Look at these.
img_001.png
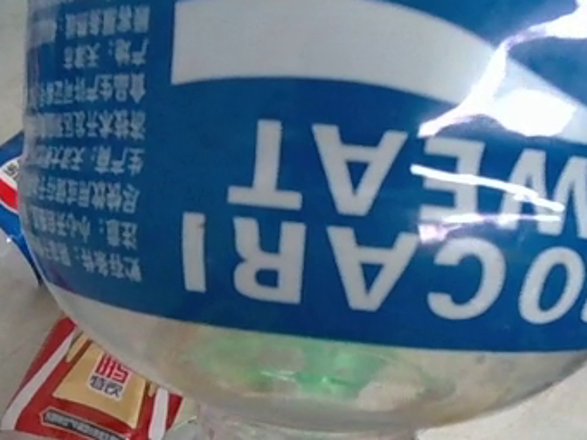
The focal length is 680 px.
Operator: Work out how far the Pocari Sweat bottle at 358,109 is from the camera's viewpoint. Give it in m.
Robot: 0.057 metres
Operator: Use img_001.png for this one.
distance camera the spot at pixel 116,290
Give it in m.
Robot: 0.067 metres
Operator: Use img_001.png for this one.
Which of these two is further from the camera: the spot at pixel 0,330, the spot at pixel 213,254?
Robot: the spot at pixel 0,330
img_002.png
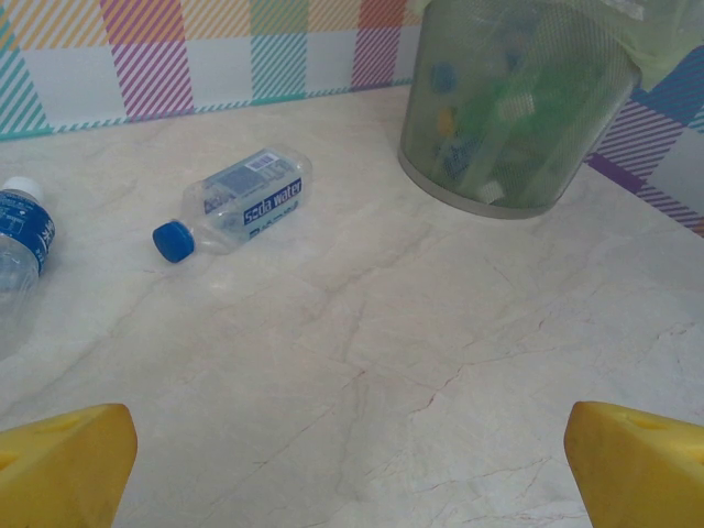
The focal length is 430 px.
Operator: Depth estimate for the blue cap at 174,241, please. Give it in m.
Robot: 0.346 metres
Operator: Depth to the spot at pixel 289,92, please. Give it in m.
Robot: 0.660 metres
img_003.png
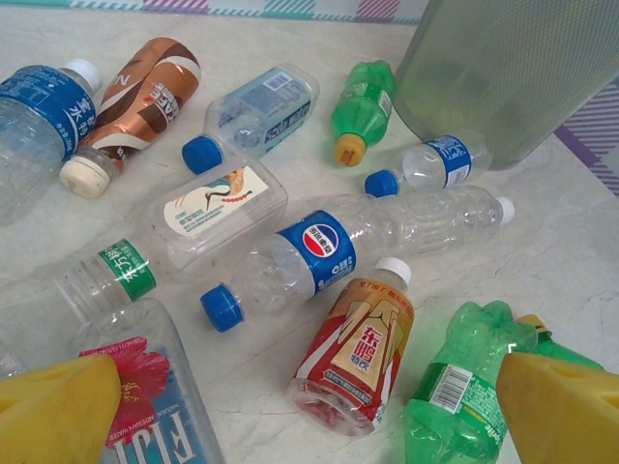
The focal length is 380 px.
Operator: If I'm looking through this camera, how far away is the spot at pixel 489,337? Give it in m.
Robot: 0.270 metres
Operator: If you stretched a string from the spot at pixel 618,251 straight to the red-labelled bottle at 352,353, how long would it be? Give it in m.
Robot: 0.434 metres
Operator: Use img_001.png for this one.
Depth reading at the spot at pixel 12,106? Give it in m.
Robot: 0.356 metres
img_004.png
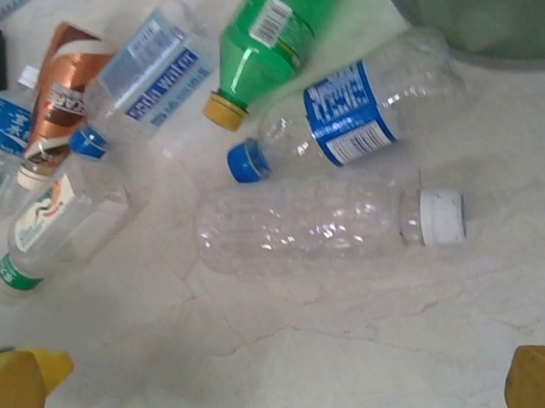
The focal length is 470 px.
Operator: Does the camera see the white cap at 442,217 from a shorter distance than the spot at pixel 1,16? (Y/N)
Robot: Y
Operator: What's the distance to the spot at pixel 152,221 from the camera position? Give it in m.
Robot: 0.402 metres
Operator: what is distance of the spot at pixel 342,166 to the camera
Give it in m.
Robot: 0.299 metres
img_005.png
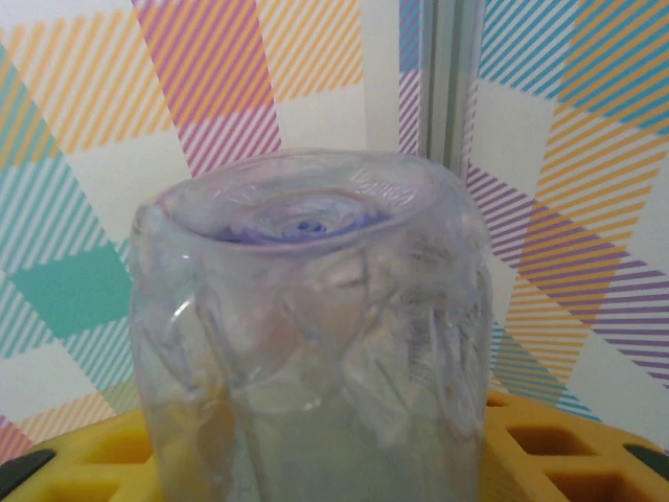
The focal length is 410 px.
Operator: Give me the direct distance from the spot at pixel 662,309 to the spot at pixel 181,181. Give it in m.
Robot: 0.394 metres
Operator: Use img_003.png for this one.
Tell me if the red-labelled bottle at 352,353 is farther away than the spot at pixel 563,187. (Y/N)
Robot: N
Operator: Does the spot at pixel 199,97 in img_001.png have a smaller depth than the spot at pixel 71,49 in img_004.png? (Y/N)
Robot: Y
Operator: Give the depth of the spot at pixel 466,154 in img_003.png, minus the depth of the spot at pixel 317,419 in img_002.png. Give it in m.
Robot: 0.096 metres
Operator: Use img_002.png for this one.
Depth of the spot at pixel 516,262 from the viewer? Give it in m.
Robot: 0.441 metres
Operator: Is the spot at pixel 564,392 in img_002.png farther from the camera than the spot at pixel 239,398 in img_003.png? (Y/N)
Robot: Y
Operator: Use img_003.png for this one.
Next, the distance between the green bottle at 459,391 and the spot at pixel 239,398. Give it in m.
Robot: 0.144 metres
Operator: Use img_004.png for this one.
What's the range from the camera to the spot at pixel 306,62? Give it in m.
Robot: 0.365 metres
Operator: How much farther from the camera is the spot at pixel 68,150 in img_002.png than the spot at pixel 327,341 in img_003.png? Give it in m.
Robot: 0.234 metres
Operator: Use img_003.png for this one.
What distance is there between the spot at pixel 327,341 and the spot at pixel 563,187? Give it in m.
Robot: 0.459 metres
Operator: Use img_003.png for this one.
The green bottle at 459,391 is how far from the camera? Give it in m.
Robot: 0.242 metres
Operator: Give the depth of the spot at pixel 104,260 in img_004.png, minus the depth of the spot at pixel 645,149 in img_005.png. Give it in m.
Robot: 0.150 metres
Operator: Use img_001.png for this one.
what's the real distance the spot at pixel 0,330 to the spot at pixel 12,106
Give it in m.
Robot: 0.126 metres
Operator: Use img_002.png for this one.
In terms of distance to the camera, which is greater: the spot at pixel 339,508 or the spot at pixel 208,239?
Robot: the spot at pixel 208,239
